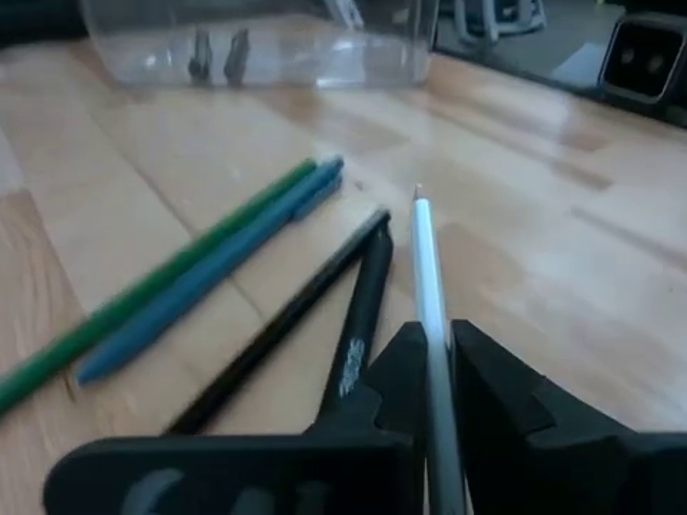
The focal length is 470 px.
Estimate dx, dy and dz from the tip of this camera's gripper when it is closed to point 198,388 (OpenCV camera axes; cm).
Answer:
(-6.2, 1.6, 2.5)

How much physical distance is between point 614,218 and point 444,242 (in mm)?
80

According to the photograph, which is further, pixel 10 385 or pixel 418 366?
pixel 10 385

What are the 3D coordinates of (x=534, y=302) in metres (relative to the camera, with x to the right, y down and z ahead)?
(0.066, 0.015, 0.153)

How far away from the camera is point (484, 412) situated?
0.230 ft

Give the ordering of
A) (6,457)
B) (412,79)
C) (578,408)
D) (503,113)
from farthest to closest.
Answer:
1. (412,79)
2. (503,113)
3. (6,457)
4. (578,408)

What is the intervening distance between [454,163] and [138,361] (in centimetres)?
17.3

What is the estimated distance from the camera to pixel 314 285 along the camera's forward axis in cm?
16.1

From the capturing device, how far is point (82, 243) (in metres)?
0.194

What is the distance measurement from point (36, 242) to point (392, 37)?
25.0 cm

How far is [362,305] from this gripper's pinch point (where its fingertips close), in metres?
0.043

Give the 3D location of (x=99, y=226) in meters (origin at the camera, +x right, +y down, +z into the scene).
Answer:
(-0.101, -0.013, 0.203)

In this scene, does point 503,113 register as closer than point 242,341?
No

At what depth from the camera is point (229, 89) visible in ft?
1.131

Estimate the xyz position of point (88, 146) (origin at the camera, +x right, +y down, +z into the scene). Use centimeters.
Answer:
(-14.0, -6.1, 27.1)

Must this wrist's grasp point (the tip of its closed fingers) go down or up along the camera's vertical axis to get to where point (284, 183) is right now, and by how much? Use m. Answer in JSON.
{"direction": "up", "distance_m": 0.053}

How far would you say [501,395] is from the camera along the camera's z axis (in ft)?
0.216

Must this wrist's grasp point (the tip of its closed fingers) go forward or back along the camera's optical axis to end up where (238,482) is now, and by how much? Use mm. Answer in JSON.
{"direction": "back", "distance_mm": 71}

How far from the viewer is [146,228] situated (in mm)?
201

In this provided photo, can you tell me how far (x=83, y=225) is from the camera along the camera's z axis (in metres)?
0.205

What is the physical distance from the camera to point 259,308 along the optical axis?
15.8 centimetres

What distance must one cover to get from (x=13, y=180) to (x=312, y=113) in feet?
0.532

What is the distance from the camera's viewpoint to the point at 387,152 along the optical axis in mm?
253

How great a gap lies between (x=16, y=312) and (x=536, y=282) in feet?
0.579

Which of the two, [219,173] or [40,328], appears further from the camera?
[219,173]

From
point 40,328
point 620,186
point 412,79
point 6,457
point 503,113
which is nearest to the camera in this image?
point 6,457

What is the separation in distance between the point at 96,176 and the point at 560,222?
8.68 inches
